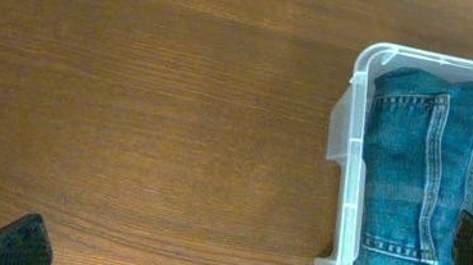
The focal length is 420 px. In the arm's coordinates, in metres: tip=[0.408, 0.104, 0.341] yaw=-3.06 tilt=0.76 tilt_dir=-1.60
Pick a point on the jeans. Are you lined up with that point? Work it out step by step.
Jeans: at (468, 138)
Where the gripper would land if lowered vertically: (216, 220)
Error right in the image ≈ 0.212 m
Error up in the image ≈ 0.071 m
Image right, in the arm's axes = (cos(yaw), sin(yaw)) = (cos(-3.06), sin(-3.06)) = (-0.997, -0.082)
Image up, in the arm's axes = (-sin(yaw), cos(yaw)) = (0.082, -0.997)
Move = error right × image right + error up × image up = 0.212 × (-0.997, -0.082) + 0.071 × (0.082, -0.997) = (-0.206, -0.088) m
New position = tip + move = (0.408, 0.104) + (-0.206, -0.088) = (0.202, 0.016) m
Distance to move = √((-0.206)² + (-0.088)²) = 0.224 m
Lined up (within 0.02 m)? 0.224 ≥ 0.02, so no
